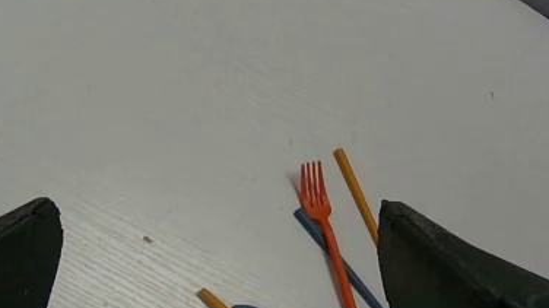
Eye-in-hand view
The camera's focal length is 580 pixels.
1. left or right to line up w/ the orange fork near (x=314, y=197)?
Easy: right.
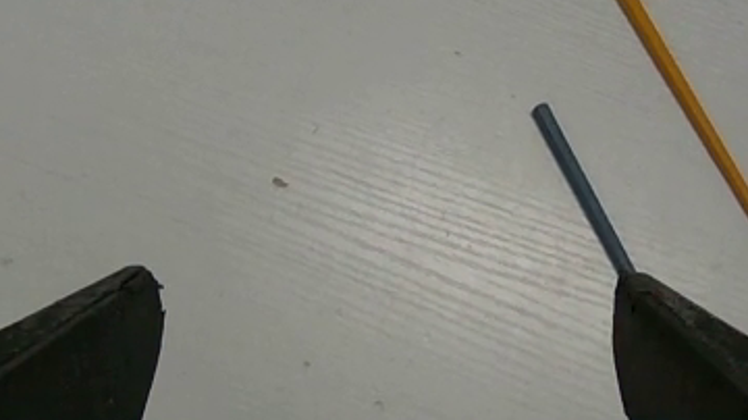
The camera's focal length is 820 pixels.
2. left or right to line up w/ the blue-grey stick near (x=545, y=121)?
Easy: right.
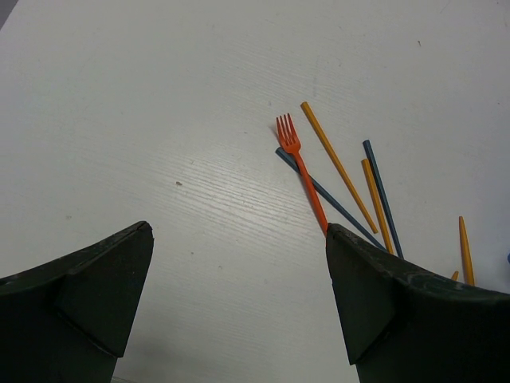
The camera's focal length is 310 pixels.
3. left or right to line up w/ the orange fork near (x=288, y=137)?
Easy: right.
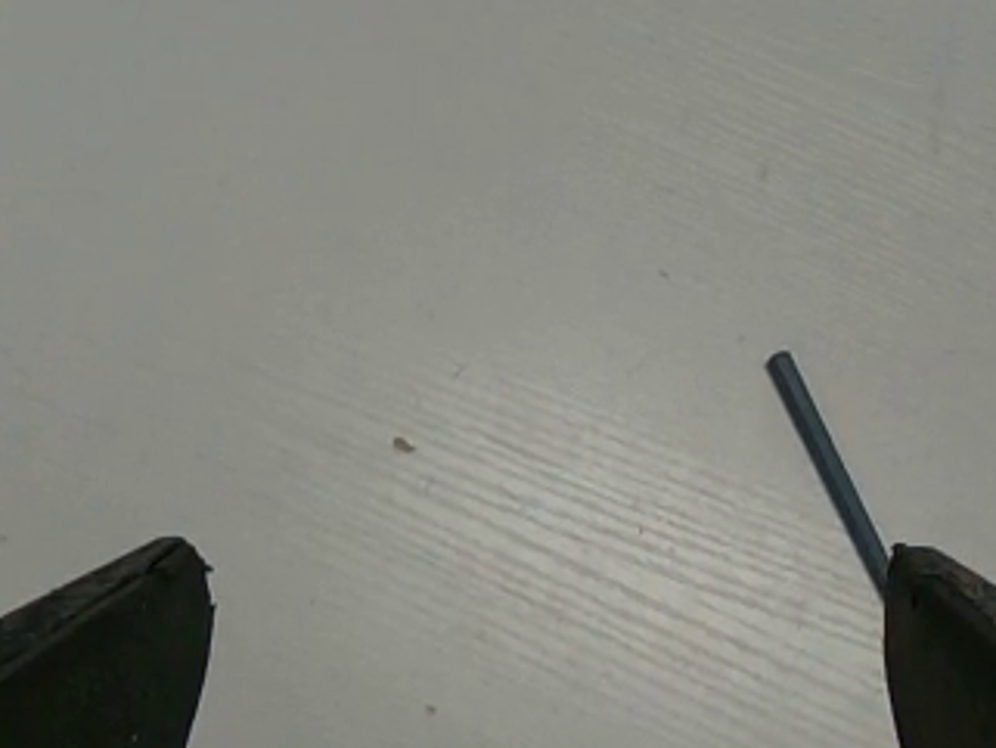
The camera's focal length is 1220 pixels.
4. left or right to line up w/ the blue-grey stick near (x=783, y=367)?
Easy: right.
